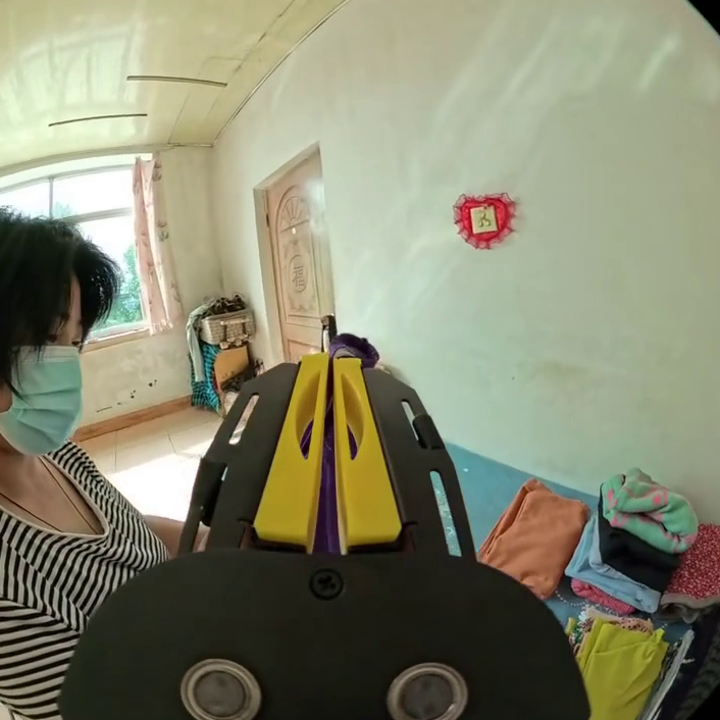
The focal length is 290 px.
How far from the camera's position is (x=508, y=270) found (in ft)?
3.816

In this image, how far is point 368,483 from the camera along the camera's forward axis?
70 millimetres

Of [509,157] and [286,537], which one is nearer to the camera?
[286,537]

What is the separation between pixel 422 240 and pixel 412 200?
227mm

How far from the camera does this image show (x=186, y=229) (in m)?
3.097

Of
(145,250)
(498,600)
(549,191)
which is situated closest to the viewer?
(498,600)

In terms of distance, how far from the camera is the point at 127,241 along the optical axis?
2716mm

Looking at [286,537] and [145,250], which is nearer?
[286,537]

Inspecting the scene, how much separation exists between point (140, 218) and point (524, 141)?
390.4 cm

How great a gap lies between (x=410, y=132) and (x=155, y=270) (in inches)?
129.31

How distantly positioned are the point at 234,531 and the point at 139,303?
408.0 centimetres

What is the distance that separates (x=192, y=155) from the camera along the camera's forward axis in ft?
9.362

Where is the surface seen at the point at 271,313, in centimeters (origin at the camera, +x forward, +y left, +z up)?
(293.5, 93.6, 49.7)

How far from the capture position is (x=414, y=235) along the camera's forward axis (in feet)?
4.783

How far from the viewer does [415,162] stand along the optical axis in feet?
4.273

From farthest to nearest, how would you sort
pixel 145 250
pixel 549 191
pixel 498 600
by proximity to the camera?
pixel 145 250 > pixel 549 191 > pixel 498 600

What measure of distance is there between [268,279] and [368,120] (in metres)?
1.875

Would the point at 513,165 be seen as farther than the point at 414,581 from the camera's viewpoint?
Yes

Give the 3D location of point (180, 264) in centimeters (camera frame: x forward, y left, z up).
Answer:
(313.5, 230.4, 125.6)

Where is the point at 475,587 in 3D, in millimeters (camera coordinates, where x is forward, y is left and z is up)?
(44, -24, -45)

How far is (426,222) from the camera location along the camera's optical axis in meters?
1.384

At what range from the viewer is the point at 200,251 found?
329.8 cm

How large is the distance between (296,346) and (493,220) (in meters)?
2.136
